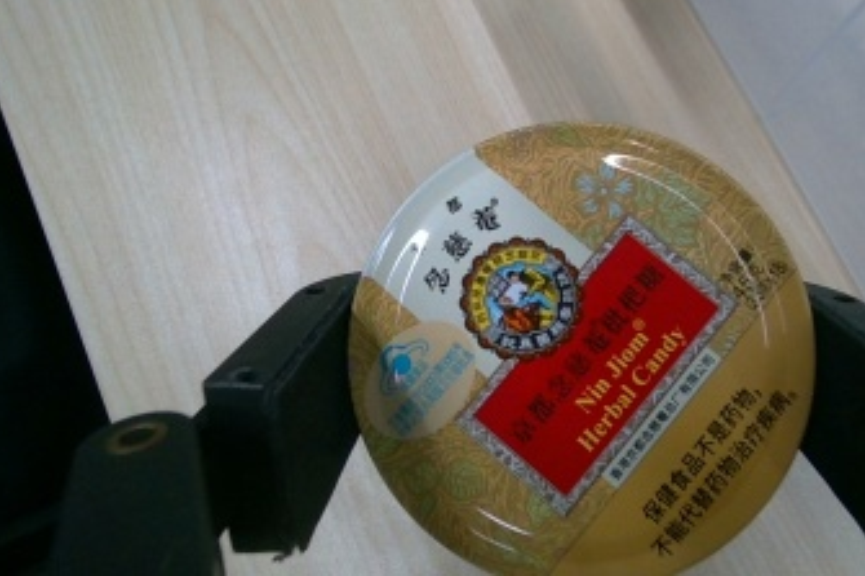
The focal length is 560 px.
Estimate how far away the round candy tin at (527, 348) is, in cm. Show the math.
Actual span ~ 6.0 cm
Edge pixels: (352, 348), (812, 348)
Apparent span = 812 - 352 = 460 px
Depth = focal length * actual span / apparent span = 560 * 6.0 / 460 = 7.3 cm
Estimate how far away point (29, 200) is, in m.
0.201
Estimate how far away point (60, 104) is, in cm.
17.4
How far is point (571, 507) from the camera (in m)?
0.070
